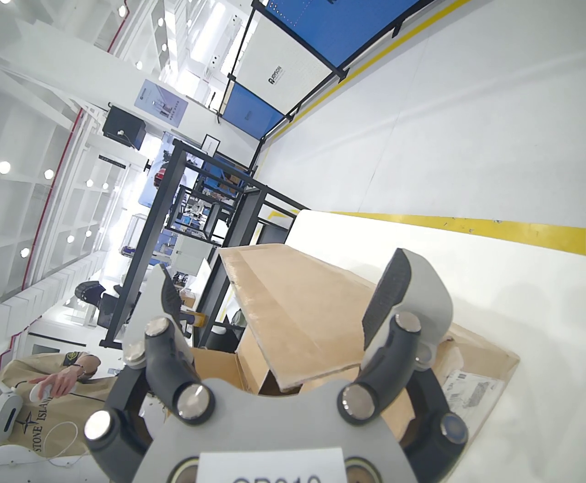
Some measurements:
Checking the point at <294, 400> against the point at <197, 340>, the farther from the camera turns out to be the point at <197, 340>.
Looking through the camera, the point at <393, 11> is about 1.6 m away.
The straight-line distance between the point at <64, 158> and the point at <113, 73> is 2.0 m.
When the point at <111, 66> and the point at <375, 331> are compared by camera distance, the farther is the point at <111, 66>.
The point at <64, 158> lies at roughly 3.6 m from the camera.
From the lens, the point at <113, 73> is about 2.7 m away.
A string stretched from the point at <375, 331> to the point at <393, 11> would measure 2.6 m.
